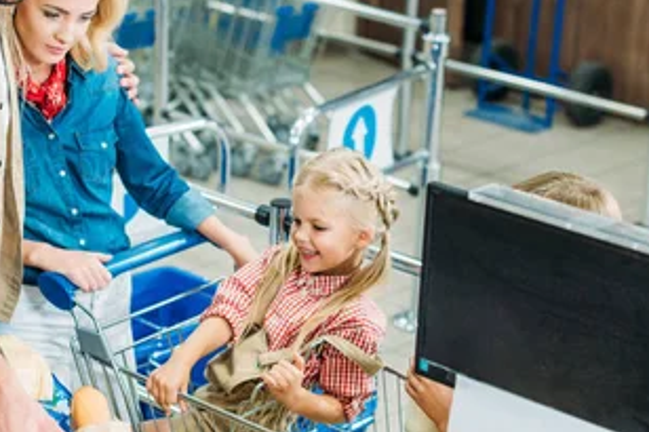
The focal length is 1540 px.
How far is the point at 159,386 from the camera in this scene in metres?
2.80

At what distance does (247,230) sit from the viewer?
667 centimetres

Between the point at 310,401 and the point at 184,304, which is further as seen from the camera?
the point at 184,304

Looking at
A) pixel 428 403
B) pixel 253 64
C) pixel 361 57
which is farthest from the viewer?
pixel 361 57

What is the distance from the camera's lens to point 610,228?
1816mm

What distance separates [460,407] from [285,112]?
6.02 meters

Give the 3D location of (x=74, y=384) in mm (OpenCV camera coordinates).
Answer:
(-588, 397, 3607)

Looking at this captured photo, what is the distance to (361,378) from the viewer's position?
3008 mm

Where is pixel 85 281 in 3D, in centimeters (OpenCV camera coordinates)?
(-48, 13, 307)

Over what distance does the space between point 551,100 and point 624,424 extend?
6.85 meters

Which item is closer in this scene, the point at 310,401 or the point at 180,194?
the point at 310,401

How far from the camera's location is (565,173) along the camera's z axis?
9.08ft

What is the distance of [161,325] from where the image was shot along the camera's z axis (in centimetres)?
390

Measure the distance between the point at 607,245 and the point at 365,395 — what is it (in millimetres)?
1284

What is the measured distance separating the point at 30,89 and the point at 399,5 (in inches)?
253

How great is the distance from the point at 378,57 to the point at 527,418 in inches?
307

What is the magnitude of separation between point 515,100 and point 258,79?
1.86 metres

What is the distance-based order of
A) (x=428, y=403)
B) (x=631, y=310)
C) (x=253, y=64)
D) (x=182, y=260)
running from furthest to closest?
(x=253, y=64), (x=182, y=260), (x=428, y=403), (x=631, y=310)

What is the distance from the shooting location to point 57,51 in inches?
129

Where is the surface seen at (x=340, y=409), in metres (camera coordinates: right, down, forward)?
(0.03, 0.38, 2.98)

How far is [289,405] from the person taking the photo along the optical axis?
115 inches

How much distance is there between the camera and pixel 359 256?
3215 millimetres
